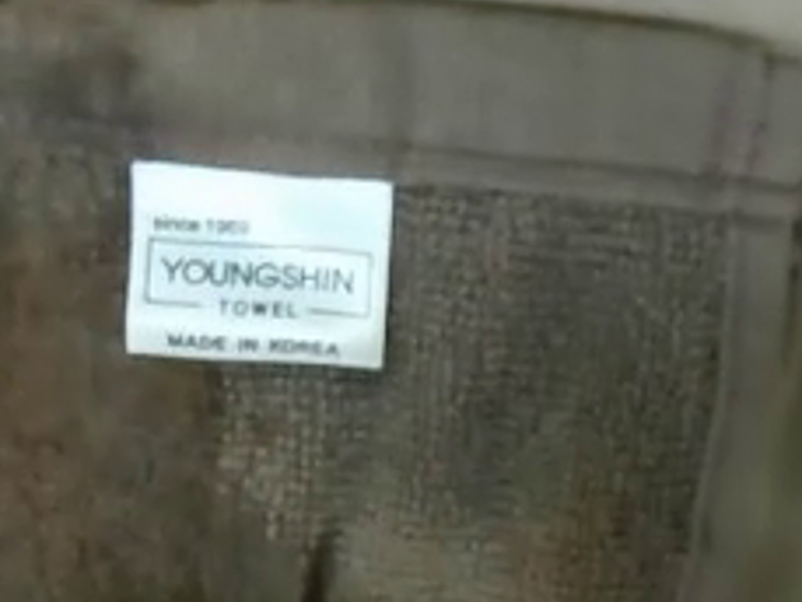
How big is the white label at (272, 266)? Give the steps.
Physical span ≈ 3.1 cm
Edge pixels: (129, 257), (388, 275)
Apparent span = √((388 - 129)² + (275 - 257)²) = 260 px
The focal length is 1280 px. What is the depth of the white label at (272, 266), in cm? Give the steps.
Depth = focal length · physical span / apparent span = 1280 · 3.1 / 260 = 15.3 cm
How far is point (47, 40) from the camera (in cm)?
14.5
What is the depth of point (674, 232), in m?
0.14
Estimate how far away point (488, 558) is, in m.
0.15
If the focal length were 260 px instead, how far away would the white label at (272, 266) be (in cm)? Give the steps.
Depth = focal length · physical span / apparent span = 260 · 3.1 / 260 = 3.1 cm
